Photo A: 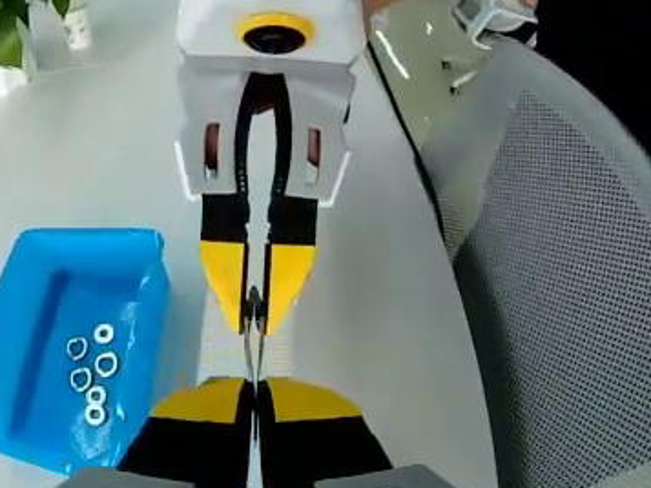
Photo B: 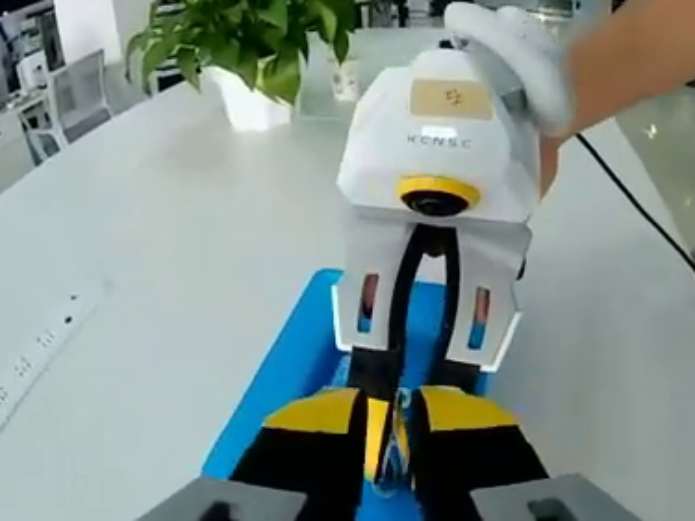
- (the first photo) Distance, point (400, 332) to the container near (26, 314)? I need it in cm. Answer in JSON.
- {"value_cm": 27.6}
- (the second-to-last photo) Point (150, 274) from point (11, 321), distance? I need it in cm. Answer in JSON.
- {"value_cm": 11.8}
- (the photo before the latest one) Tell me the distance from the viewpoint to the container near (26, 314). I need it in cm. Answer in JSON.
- {"value_cm": 22.0}
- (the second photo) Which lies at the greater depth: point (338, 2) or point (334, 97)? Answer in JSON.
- {"value": "point (334, 97)"}
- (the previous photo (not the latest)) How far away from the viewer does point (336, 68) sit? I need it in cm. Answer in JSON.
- {"value_cm": 16.6}
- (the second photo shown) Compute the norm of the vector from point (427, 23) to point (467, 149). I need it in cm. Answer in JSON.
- {"value_cm": 607.1}
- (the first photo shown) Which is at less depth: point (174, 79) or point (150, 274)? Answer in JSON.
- {"value": "point (150, 274)"}
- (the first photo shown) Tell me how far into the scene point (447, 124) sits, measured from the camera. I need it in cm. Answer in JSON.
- {"value_cm": 36.3}
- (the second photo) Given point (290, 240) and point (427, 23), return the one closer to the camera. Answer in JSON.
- {"value": "point (290, 240)"}
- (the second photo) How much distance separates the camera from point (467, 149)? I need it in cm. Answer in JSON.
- {"value_cm": 10.5}
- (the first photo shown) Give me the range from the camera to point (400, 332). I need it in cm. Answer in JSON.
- {"value_cm": 26.8}
